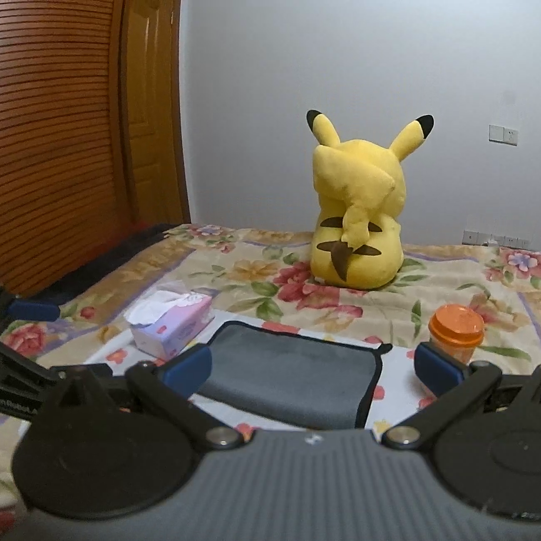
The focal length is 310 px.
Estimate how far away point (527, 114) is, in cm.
120.9
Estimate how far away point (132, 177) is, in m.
0.924
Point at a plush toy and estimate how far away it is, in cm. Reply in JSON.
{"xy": [358, 177], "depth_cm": 65.2}
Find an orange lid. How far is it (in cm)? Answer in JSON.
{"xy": [457, 326], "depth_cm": 37.7}
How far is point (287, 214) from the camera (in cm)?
189.2
